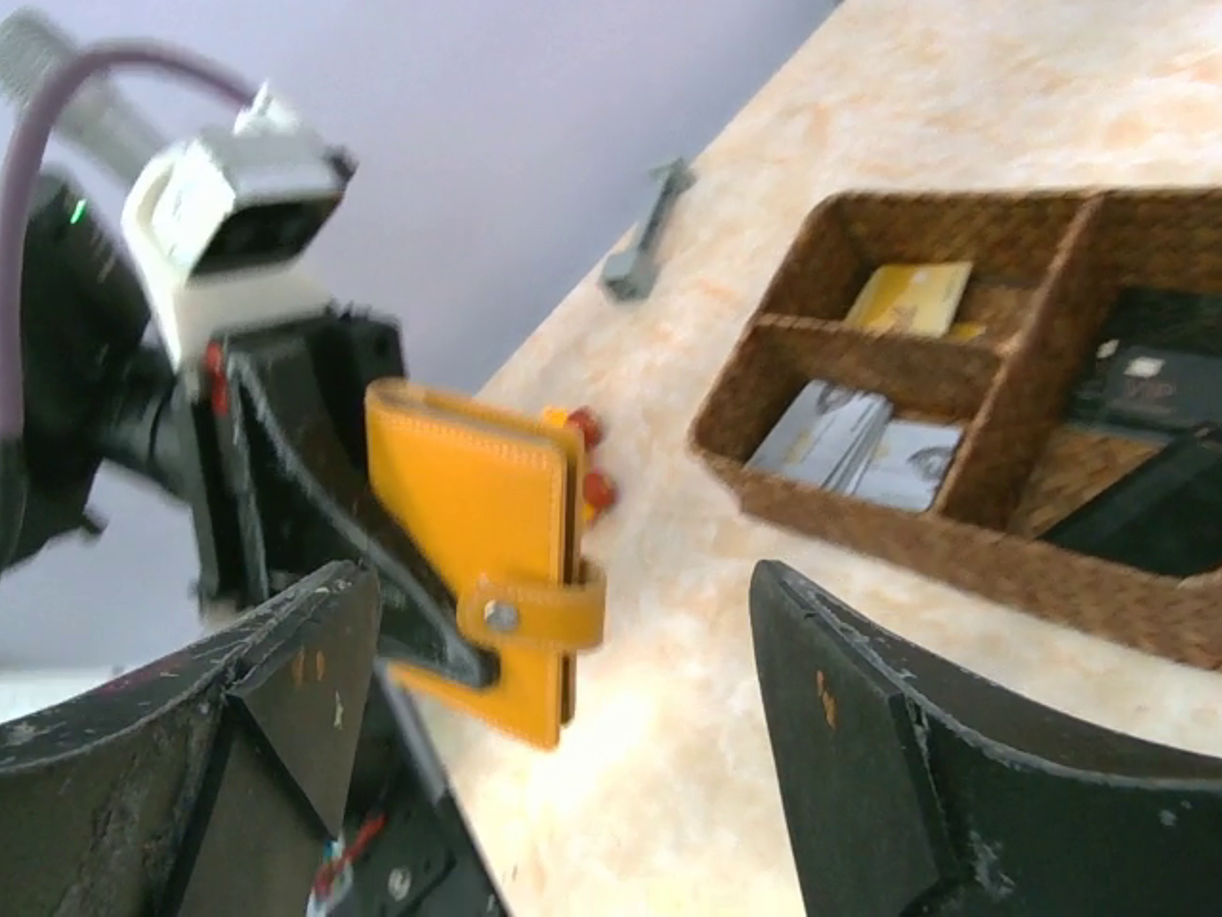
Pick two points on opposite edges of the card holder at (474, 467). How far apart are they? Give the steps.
Physical span ≈ 10.7 cm
Opposite edges: (471, 401), (512, 733)
Apparent span = sqrt((512 - 471)^2 + (733 - 401)^2) = 335 px
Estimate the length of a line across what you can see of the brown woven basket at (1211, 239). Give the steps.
Physical span ≈ 20.2 cm
Opposite edges: (969, 589), (1101, 191)
Apparent span = sqrt((1101 - 969)^2 + (589 - 191)^2) = 419 px
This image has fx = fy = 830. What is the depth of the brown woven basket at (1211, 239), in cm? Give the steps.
Distance = focal length * physical span / apparent span = 830 * 20.2 / 419 = 40.0 cm
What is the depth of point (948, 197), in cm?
45.1
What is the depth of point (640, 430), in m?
0.607
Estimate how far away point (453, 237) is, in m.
0.737
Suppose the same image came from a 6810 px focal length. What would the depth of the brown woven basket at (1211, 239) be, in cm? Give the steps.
Distance = focal length * physical span / apparent span = 6810 * 20.2 / 419 = 328.3 cm
